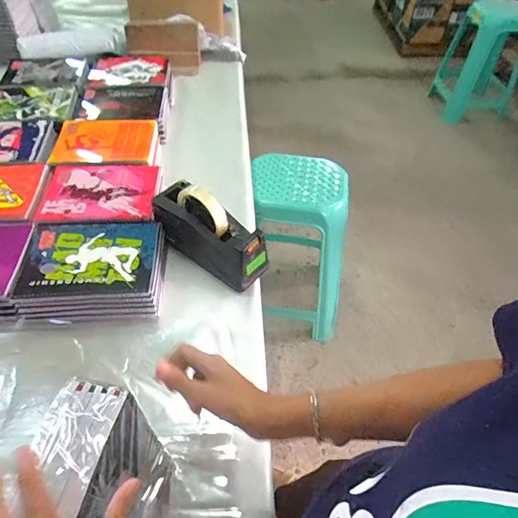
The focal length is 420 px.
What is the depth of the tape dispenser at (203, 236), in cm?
68.6
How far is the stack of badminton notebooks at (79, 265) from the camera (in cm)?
66.9
